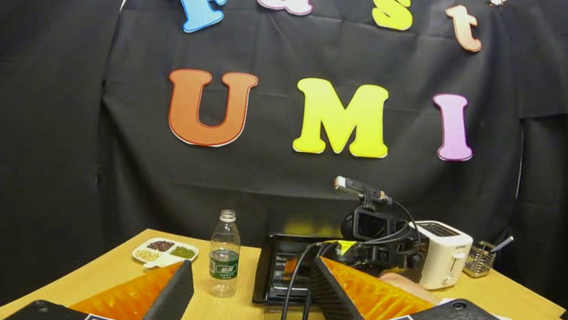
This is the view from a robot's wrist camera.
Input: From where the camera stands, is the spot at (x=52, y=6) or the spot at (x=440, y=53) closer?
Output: The spot at (x=52, y=6).
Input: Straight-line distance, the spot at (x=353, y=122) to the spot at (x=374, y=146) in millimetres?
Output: 118 mm.
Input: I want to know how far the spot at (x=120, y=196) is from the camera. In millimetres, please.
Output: 837 mm.
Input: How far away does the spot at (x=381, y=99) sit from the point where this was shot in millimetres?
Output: 899 mm.
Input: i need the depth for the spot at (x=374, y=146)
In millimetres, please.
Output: 898 mm.
